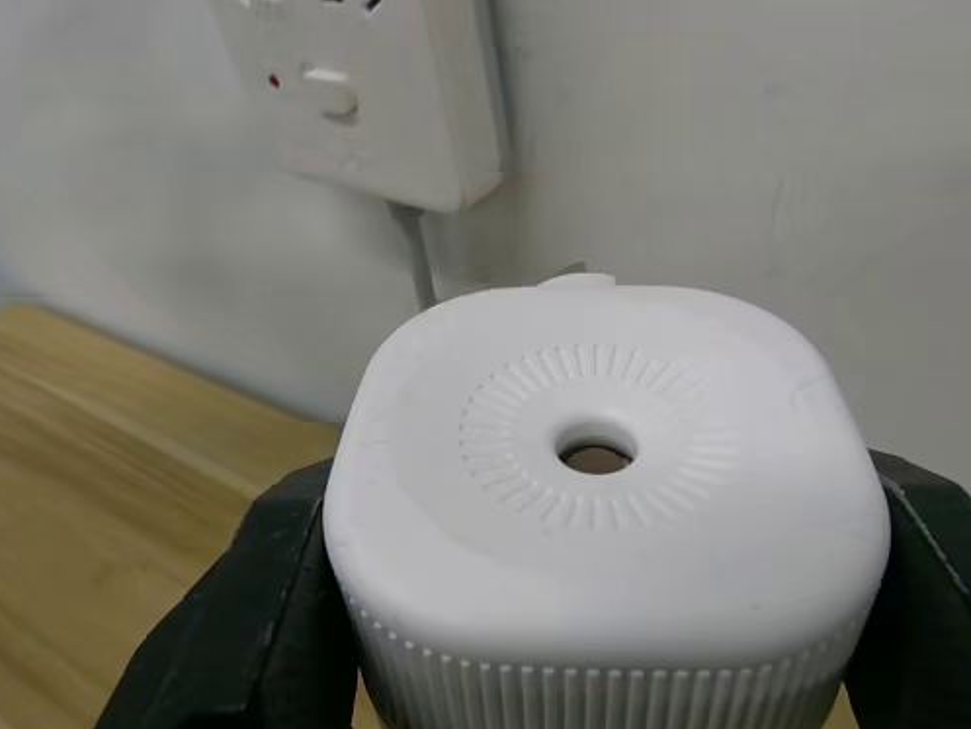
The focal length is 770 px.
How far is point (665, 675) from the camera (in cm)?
6.3
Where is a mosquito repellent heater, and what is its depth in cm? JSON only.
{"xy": [606, 513], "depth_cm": 7.2}
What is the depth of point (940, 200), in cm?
17.5
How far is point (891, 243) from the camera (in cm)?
18.7
